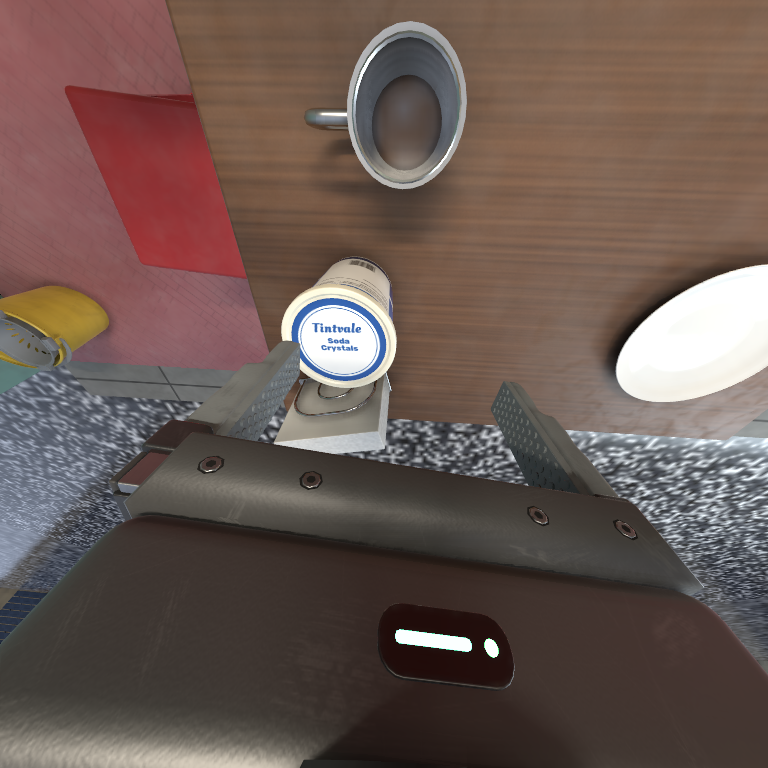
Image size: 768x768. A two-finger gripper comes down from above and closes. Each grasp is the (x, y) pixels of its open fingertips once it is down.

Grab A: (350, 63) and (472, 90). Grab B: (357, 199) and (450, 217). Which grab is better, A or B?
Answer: A

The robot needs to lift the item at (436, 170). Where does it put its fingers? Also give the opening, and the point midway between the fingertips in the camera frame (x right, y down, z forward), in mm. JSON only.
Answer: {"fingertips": [[351, 147], [464, 132]], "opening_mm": 90, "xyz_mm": [18, -196, 220]}

